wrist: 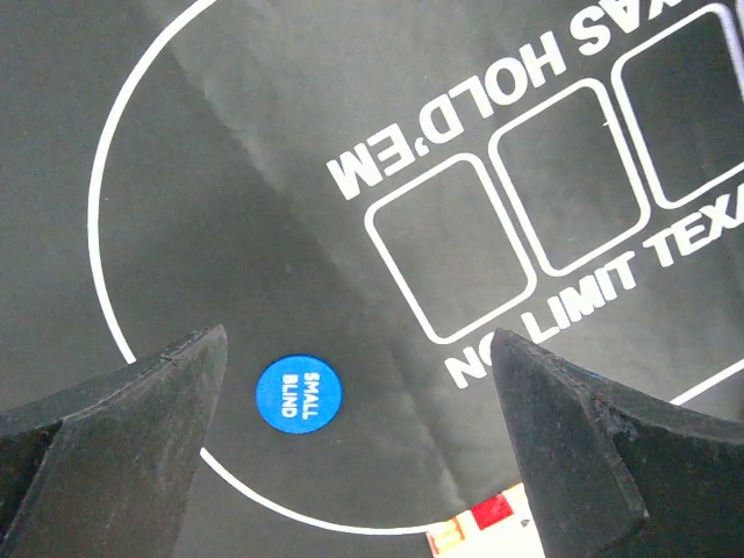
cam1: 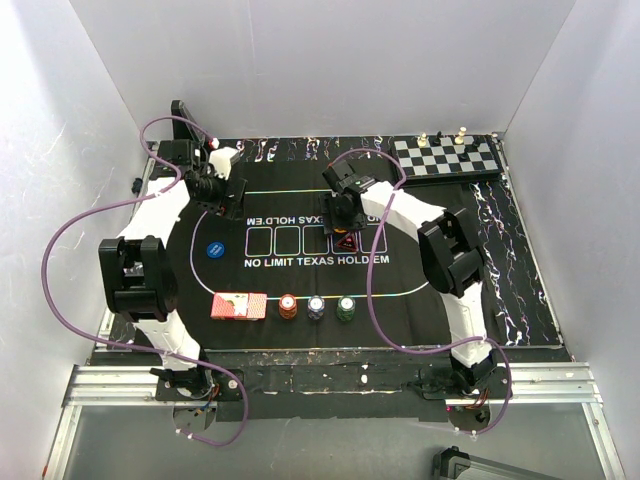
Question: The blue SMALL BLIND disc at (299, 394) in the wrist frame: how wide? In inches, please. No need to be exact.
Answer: Somewhere near 2 inches.

